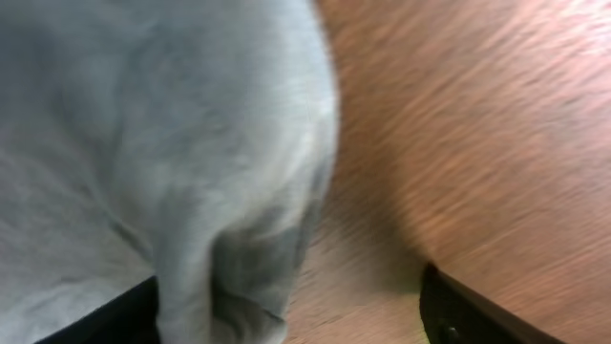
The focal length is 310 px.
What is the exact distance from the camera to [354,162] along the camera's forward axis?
0.229 feet

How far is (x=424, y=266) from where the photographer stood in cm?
9.1

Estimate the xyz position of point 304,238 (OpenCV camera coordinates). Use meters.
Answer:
(0.000, 0.018, 0.082)

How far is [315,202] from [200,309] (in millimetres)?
44

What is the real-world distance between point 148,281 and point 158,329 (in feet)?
0.04

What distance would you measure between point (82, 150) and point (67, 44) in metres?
0.02

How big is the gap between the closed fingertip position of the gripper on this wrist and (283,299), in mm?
12

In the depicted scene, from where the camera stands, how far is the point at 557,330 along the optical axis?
11.1cm

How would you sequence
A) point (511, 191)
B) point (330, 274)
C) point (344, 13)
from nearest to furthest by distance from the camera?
point (344, 13) < point (511, 191) < point (330, 274)

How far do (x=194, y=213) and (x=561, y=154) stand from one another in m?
0.08

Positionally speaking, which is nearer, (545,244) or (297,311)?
(545,244)

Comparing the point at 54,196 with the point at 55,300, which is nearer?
the point at 54,196

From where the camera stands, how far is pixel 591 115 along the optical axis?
0.200ft

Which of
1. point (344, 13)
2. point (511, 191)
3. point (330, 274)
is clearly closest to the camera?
point (344, 13)

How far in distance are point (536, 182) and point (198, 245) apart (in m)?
0.08

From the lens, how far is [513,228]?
81 mm

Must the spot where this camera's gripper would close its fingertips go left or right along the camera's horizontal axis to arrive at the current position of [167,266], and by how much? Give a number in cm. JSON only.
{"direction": "left", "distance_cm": 3.4}

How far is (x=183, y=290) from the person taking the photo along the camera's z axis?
0.08 meters

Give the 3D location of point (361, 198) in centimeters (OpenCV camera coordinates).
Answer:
(1.4, 0.7, 7.6)

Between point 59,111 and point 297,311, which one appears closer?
point 59,111

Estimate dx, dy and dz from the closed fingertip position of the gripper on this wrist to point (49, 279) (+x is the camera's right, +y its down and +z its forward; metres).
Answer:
(-0.079, -0.001, 0.001)

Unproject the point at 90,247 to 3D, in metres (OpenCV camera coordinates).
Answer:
(-0.060, 0.022, 0.086)

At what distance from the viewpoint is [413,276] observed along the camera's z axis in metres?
0.10

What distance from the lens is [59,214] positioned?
7.9 cm

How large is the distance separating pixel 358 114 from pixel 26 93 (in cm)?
6.5

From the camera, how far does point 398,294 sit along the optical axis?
0.331ft
